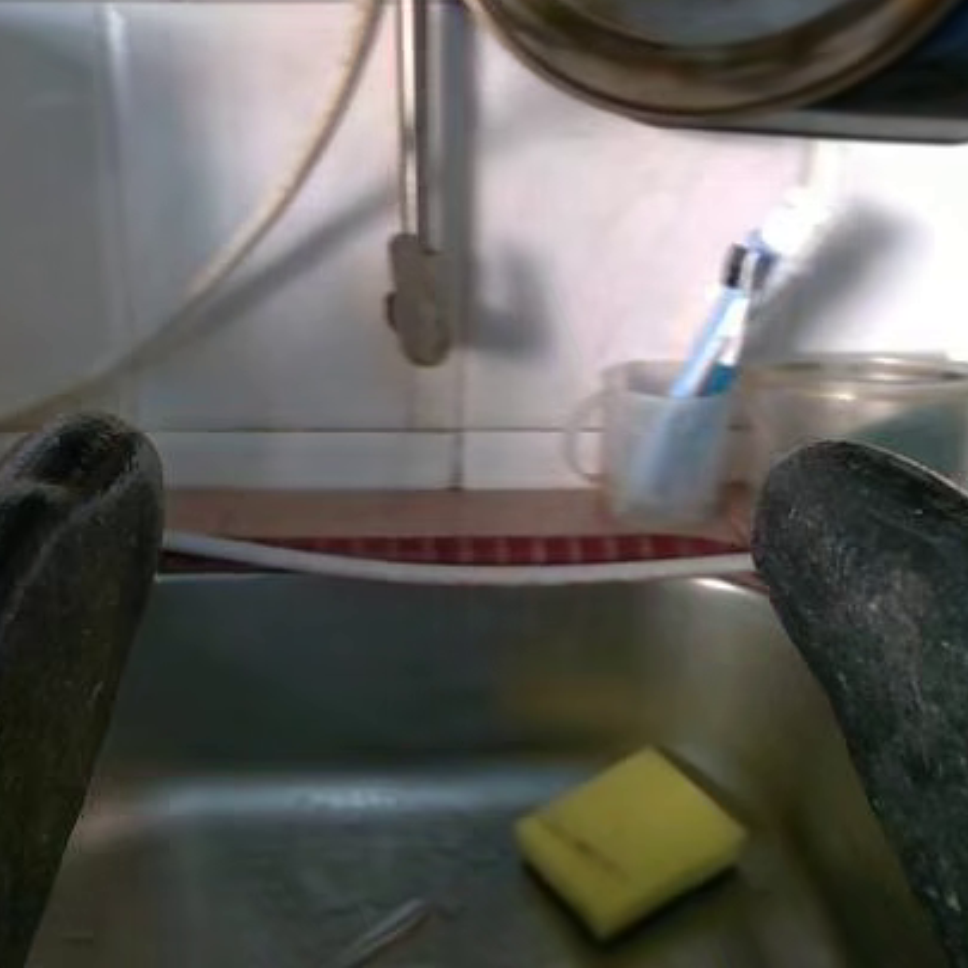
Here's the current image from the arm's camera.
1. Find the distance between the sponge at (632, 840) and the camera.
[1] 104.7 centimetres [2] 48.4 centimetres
[2]
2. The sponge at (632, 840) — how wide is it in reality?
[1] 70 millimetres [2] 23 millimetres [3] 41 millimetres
[1]
